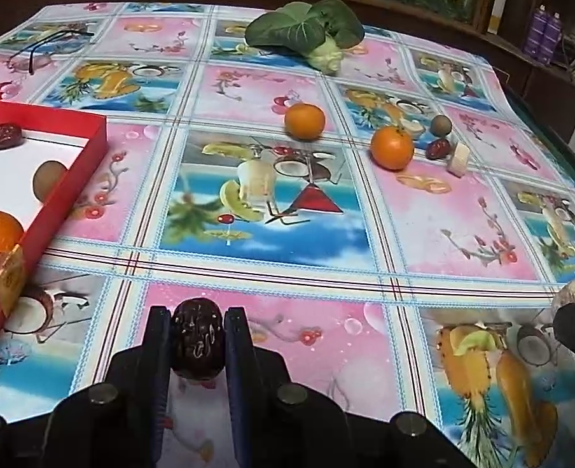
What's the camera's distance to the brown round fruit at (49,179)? 18.9 cm
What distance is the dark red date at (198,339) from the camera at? 10.6 cm
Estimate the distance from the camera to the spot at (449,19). 121.8 cm
